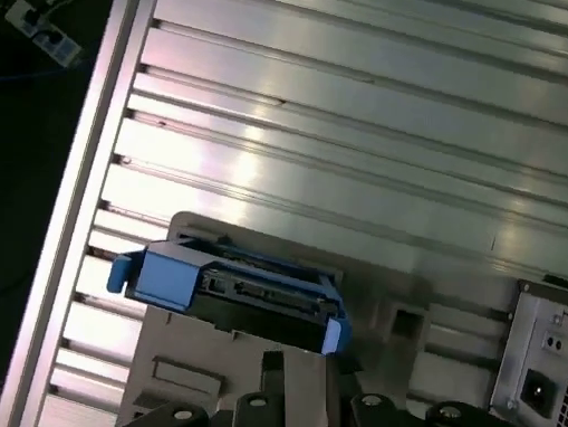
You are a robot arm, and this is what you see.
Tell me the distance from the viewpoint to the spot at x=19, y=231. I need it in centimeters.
121.5
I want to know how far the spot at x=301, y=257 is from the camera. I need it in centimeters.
36.0
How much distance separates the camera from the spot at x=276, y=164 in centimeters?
36.6
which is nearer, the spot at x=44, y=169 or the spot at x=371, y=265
spot at x=371, y=265
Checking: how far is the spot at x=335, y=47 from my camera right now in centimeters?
36.7
